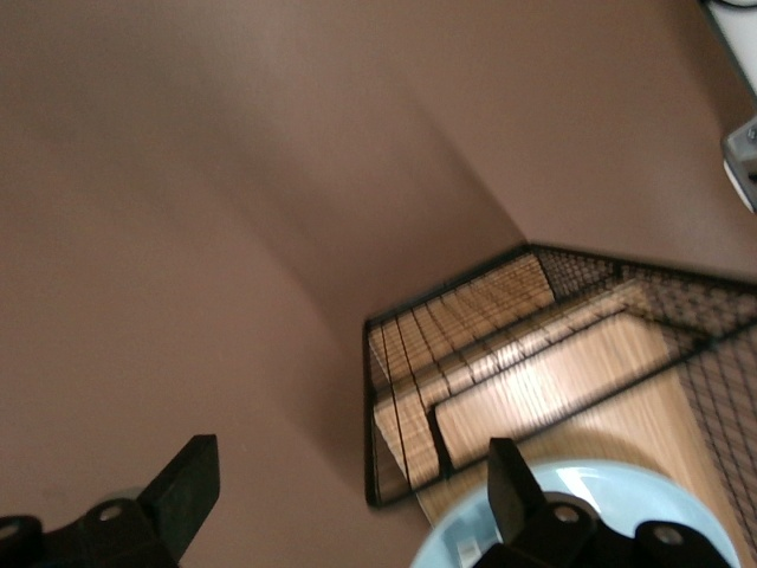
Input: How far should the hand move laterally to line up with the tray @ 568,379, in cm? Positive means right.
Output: 10.8
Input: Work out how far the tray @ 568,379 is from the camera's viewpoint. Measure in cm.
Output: 24.1
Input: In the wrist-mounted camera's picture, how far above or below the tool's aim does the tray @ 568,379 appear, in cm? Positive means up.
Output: 0.8
